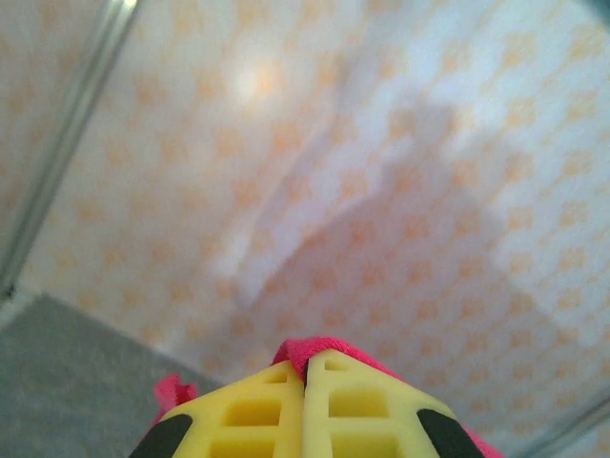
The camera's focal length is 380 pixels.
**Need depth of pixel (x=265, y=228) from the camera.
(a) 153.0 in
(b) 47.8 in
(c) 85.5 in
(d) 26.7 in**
d

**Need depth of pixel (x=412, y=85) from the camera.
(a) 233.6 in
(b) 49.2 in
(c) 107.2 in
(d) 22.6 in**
d

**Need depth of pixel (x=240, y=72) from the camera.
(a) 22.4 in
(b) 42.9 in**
a

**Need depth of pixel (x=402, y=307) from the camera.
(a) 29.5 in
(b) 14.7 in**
a

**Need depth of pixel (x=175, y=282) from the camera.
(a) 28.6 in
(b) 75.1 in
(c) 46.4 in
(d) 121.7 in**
a

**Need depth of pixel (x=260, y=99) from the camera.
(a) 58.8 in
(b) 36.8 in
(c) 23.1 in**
c

